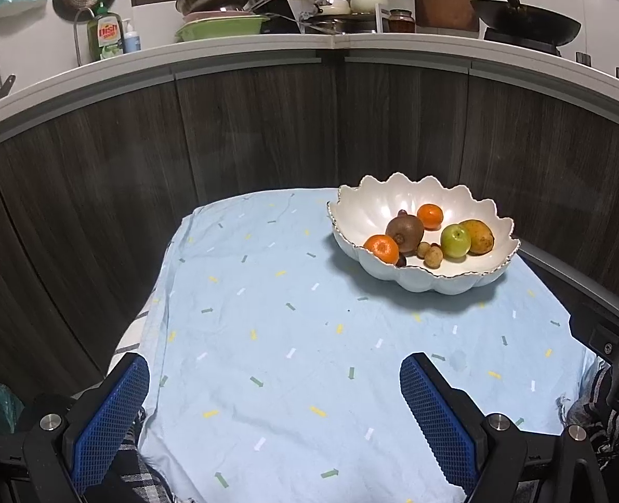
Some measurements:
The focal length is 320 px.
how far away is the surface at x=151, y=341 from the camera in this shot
33.0 cm
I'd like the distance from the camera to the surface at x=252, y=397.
27.9 cm
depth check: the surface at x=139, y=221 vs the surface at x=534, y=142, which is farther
The surface at x=139, y=221
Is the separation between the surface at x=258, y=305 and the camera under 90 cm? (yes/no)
Yes
